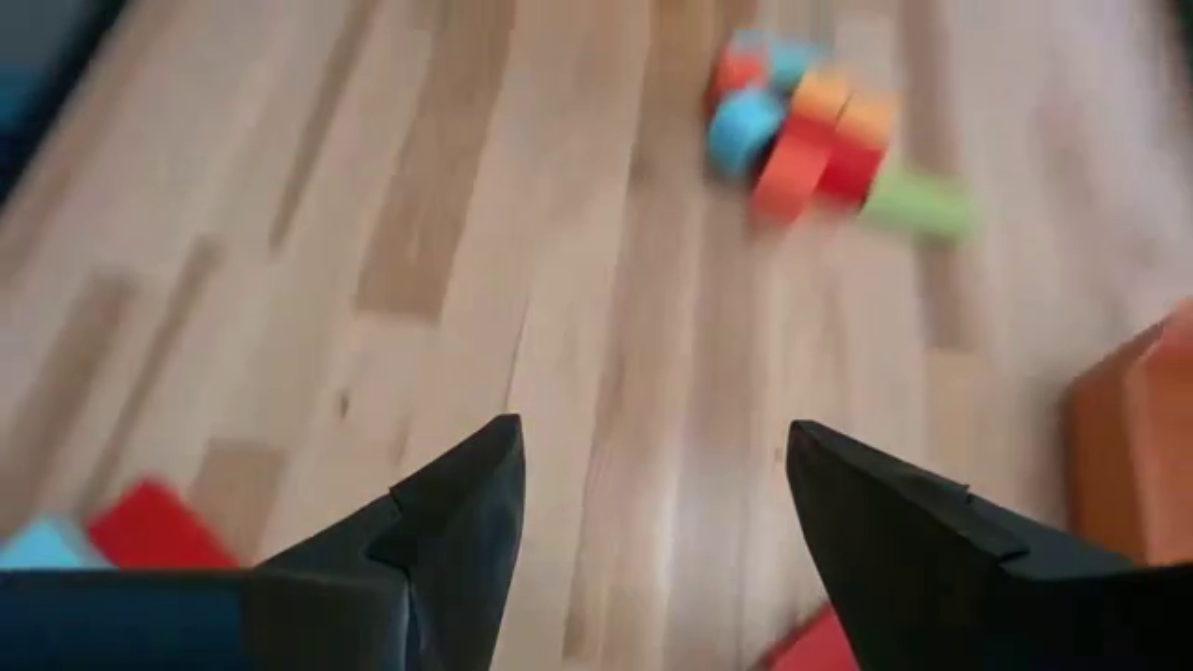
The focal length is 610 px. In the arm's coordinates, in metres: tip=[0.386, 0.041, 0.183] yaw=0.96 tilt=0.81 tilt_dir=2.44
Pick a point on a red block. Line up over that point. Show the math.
Red block: at (146, 532)
Spot straight below the gripper: (588, 554)
Gap right in the picture: about -0.192 m
Gap up in the picture: about 0.006 m
Picture right, in the arm's axes = (cos(yaw), sin(yaw)) = (cos(0.96), sin(0.96)) = (0.574, 0.819)
Picture up, in the arm's axes = (-sin(yaw), cos(yaw)) = (-0.819, 0.574)
Move = gap right * picture right + gap up * picture up = -0.192 * (0.574, 0.819) + 0.006 * (-0.819, 0.574) = (-0.115, -0.154) m
Goal = tip + move = (0.386, 0.041) + (-0.115, -0.154) = (0.271, -0.113) m
Distance to move = sqrt((-0.115)^2 + (-0.154)^2) = 0.192 m
Lined up before moving (within 0.02 m)? 0.192 >= 0.02, so no
